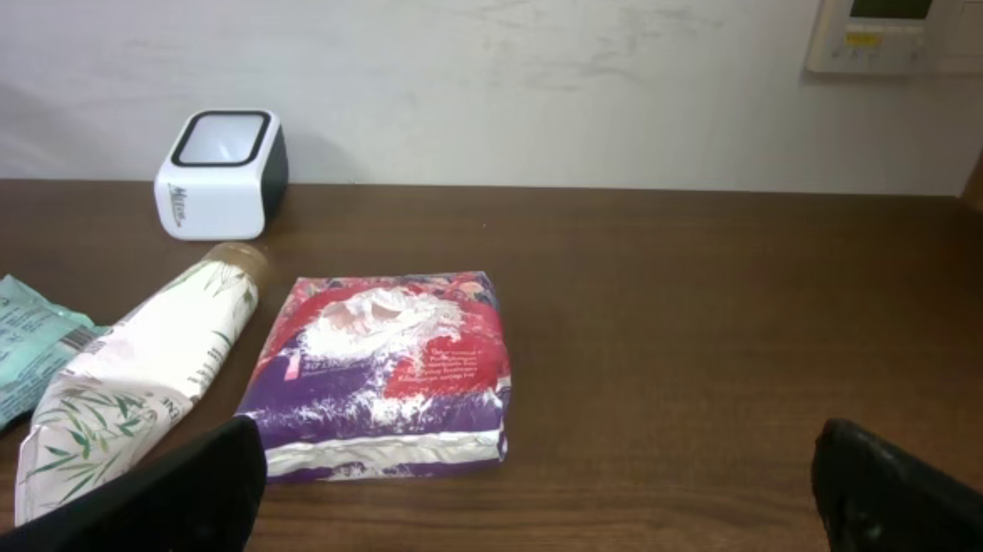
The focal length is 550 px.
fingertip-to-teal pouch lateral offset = left: 28.5 centimeters
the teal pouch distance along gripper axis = 19.2 centimeters
